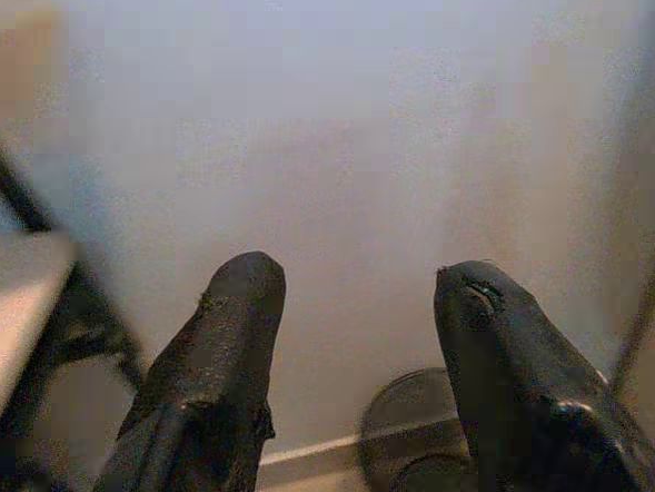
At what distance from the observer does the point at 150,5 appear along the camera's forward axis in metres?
0.330

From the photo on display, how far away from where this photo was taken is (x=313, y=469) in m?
0.829

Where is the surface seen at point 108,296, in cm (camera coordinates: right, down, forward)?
(-23.6, 5.5, 48.4)

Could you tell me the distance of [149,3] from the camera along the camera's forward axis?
1.081 feet

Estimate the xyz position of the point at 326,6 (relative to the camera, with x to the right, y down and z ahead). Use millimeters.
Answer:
(-1, -189, 354)

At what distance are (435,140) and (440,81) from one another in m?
0.061

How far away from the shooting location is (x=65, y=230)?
0.431m

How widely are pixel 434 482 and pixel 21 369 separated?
2.337ft

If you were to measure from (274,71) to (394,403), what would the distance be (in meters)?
0.576

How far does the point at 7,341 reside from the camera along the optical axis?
0.310 meters

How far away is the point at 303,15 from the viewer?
35.5 cm

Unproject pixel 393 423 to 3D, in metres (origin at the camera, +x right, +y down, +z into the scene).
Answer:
(0.114, 0.307, 0.786)

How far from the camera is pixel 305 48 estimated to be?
0.372 meters

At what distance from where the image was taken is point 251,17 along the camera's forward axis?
34.9 cm

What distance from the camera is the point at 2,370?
0.963ft
